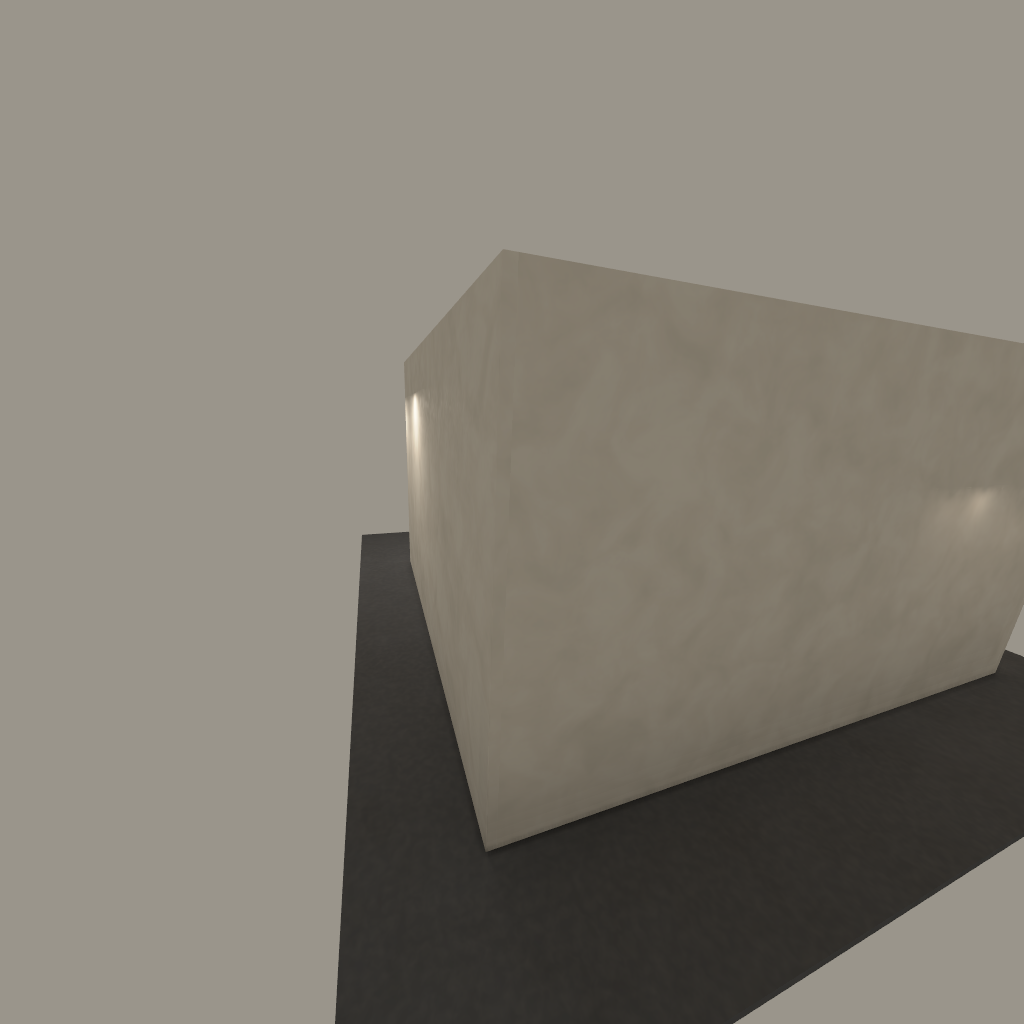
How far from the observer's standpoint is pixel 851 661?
2.597m

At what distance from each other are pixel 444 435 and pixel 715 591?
1742 mm

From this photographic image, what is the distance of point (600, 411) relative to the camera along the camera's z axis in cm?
150.4

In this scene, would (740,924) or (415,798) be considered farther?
(415,798)

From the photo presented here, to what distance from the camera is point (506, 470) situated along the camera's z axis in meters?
1.437

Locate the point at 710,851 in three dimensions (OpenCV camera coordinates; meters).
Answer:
(0.996, 1.704, 1.955)

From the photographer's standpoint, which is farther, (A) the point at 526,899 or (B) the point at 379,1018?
(A) the point at 526,899

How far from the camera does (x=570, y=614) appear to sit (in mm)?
1708

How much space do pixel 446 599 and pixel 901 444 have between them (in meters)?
2.834

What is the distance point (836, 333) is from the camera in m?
1.806

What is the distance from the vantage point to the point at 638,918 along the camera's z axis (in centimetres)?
168.5

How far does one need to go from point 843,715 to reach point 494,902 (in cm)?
264.1

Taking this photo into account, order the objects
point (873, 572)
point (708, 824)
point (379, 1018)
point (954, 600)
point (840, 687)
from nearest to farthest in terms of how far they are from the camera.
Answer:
point (379, 1018) < point (708, 824) < point (873, 572) < point (840, 687) < point (954, 600)

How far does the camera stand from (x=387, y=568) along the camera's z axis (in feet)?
16.890

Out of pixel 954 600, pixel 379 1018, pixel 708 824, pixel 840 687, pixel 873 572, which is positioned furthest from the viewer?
pixel 954 600

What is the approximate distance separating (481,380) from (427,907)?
2261mm

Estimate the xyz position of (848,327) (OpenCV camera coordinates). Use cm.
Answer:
(157.3, -86.2, 182.1)

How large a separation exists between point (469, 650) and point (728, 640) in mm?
1399

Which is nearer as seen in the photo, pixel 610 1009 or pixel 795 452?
pixel 610 1009

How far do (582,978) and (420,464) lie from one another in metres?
3.322

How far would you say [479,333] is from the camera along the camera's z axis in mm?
1543

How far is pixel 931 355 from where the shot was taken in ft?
6.792

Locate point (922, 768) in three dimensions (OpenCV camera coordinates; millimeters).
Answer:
(2606, 1629, 2474)
